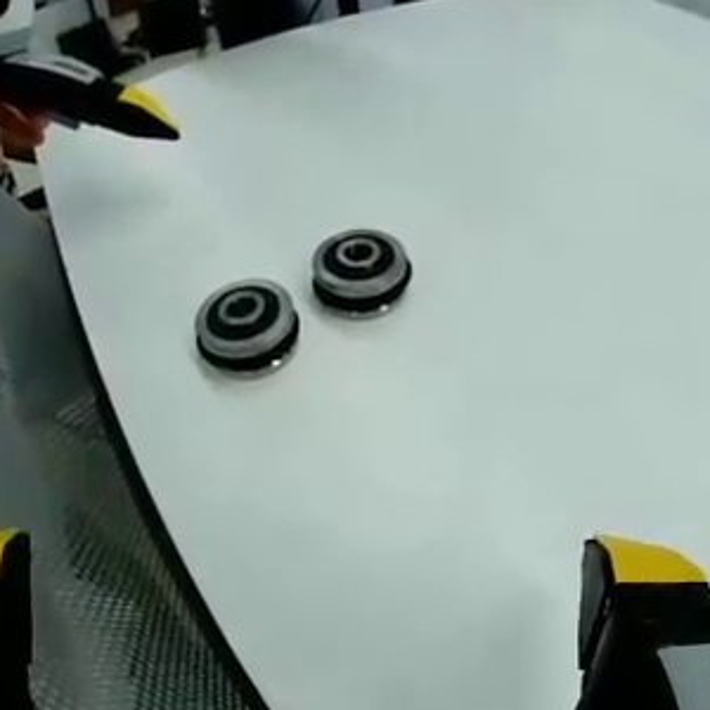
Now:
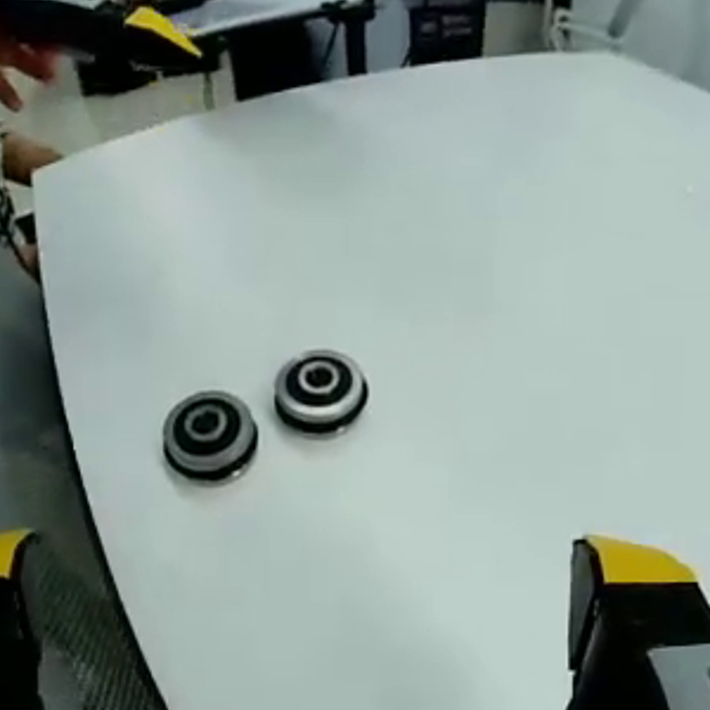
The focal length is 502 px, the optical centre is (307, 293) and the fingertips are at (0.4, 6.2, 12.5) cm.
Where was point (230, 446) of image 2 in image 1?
[269, 330]
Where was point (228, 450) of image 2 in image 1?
[266, 334]
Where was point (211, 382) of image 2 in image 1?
[244, 274]
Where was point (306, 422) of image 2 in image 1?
[347, 299]
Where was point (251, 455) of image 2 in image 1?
[291, 342]
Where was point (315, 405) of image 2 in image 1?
[356, 279]
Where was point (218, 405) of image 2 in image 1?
[254, 291]
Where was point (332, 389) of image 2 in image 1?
[373, 262]
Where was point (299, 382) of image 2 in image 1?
[337, 258]
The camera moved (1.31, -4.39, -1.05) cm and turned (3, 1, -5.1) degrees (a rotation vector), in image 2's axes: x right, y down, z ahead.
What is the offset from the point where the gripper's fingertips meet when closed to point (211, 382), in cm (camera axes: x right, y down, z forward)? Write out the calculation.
Same point in image 1: (244, 274)
Lens distortion: small
With the camera's turn undone = (244, 274) rotated by (-3, -1, 5.1) degrees = (236, 294)
Disparity in y = 294 − 382 = -88 px
Pixels from centre = 294 − 293 = 1 px
Depth = (focal length × move down − pixels from centre × move ahead) / disparity = (502 × (-4.39) − 1 × (-1.05)) / (-88) = (-2203.78 − (-1.05)) / (-88) = -2202.73 / (-88) = 25.0 cm
Right of the camera = (x − centre x) × depth / focal length = (211 − 307) × 25.0 / 502 = -4.8 cm
Down from the camera = (y − centre y) × depth / focal length = (382 − 293) × 25.0 / 502 = 4.4 cm
From the fingertips = (right, down, depth) − fingertips = (-4.8, 4.4, 25.0) − (0.4, 6.2, 12.5) = (-5.2, -1.8, 12.5) cm
Would closing now pinch that exact spot? no
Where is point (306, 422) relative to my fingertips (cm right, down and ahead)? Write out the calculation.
Same point in image 1: (347, 299)
Lens distortion: small
With the camera's turn undone = (347, 299) rotated by (-3, -1, 5.1) degrees = (336, 328)
Disparity in y = 328 − 422 = -94 px
Pixels from centre = 328 − 293 = 35 px
Depth = (focal length × move down − pixels from centre × move ahead) / disparity = (502 × (-4.39) − 35 × (-1.05)) / (-94) = (-2203.78 − (-36.75)) / (-94) = -2167.03 / (-94) = 23.1 cm
Right of the camera ≈ 0.0 cm
Down from the camera ≈ 6.1 cm
From the fingertips = (right, down, depth) − fingertips = (0.0, 6.1, 23.1) − (0.4, 6.2, 12.5) = (-0.4, -0.1, 10.6) cm
Would closing now pinch that exact spot? no
